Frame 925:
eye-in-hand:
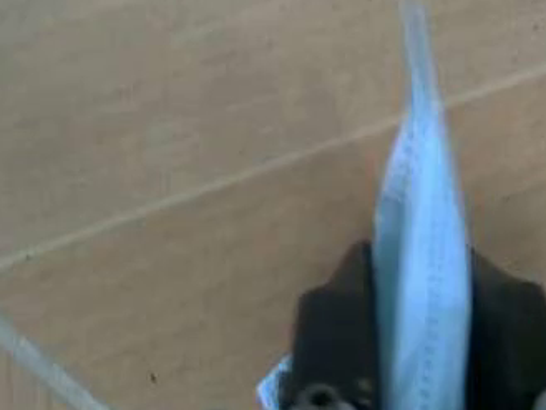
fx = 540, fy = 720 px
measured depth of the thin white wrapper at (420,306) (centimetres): 10.3
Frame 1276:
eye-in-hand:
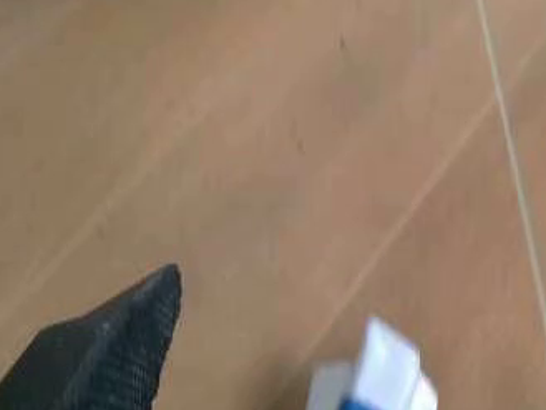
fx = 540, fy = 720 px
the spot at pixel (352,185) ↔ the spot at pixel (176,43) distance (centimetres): 15.3
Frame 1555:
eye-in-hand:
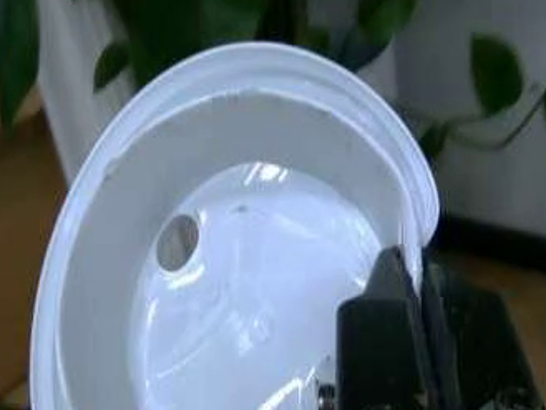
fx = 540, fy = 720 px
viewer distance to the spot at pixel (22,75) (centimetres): 58.1
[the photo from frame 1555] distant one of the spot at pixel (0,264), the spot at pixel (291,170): spot at pixel (0,264)
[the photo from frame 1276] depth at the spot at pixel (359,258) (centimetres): 28.1
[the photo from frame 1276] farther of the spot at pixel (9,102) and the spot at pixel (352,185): spot at pixel (9,102)
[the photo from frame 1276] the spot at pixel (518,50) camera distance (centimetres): 32.4
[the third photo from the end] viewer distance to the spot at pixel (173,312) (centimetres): 14.6
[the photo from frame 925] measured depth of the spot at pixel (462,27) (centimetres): 15.2
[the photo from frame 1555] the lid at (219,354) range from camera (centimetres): 16.1
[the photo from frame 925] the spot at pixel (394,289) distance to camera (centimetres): 11.3
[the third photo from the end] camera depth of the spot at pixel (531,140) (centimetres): 13.7
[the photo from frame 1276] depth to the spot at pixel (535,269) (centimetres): 25.6
